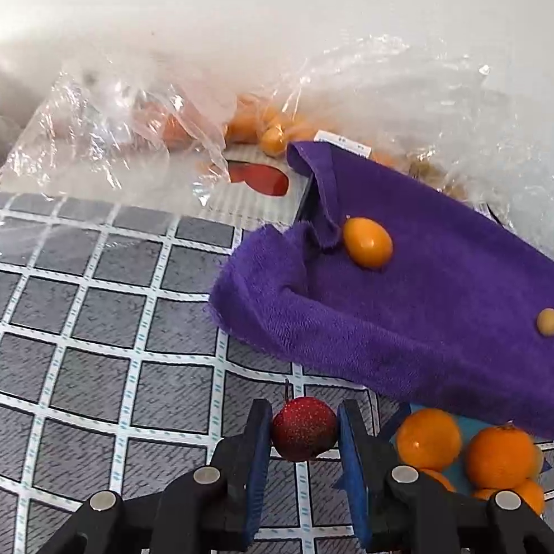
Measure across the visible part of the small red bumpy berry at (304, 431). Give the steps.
True size: about 2.0 cm
Edge pixels: (289, 400), (316, 455)
Size in pixels = sqrt((316 - 289)^2 + (455 - 400)^2) = 61 px
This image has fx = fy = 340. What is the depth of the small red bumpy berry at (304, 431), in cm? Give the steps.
Distance = focal length * true size / size in pixels = 340 * 2.0 / 61 = 11.1 cm
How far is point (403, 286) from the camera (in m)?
0.24
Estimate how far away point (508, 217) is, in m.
0.34
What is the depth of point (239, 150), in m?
0.31
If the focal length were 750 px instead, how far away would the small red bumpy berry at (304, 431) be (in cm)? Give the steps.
Distance = focal length * true size / size in pixels = 750 * 2.0 / 61 = 24.6 cm
